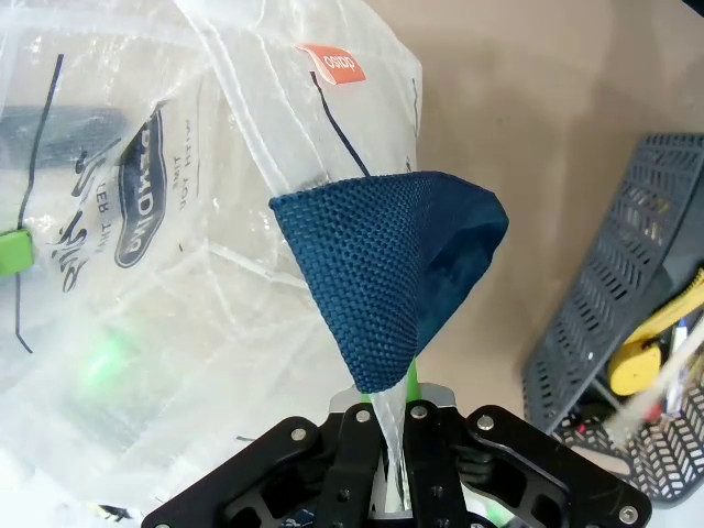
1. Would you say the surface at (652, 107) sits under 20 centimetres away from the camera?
No
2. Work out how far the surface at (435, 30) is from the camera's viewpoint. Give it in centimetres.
Looks like 29.6 centimetres.
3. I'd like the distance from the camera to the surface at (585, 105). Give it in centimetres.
That's 28.7 centimetres.
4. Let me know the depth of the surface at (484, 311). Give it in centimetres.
37.5 centimetres.
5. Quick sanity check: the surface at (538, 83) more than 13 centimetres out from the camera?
Yes
